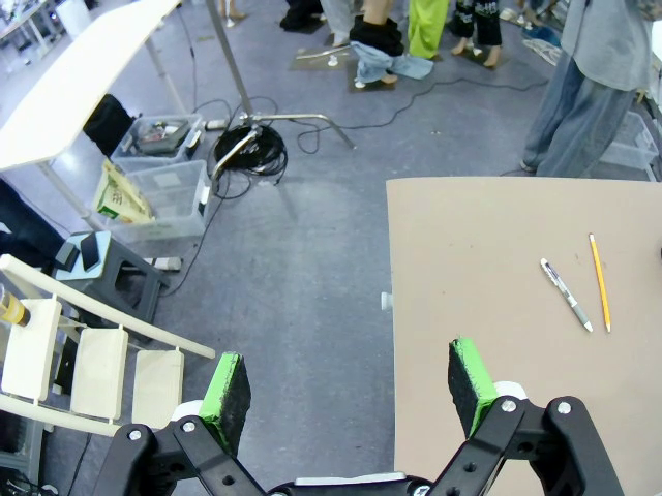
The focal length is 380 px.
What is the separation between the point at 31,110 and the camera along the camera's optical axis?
109.8cm

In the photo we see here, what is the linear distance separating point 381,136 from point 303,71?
828mm

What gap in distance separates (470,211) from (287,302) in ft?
3.451

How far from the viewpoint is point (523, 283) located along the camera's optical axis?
20.50 inches

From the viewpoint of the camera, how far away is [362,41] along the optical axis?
72.02 inches

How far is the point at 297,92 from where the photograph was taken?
218.0cm

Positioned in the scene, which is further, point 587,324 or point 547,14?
point 547,14

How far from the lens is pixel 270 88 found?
2.240 m

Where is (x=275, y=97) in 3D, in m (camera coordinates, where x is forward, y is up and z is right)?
(2.184, 0.969, -0.341)

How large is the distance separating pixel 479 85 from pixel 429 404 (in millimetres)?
2178

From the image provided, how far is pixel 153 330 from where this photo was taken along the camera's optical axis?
1.199 meters

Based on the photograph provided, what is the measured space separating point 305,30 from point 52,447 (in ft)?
10.548

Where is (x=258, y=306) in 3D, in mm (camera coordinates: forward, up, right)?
(1530, -222, -301)

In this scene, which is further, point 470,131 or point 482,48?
point 482,48

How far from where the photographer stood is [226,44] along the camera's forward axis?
1.413 metres

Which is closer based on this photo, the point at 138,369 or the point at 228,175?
the point at 138,369

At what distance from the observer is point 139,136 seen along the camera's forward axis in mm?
1969

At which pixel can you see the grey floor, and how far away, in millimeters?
(300, 269), 1589 millimeters
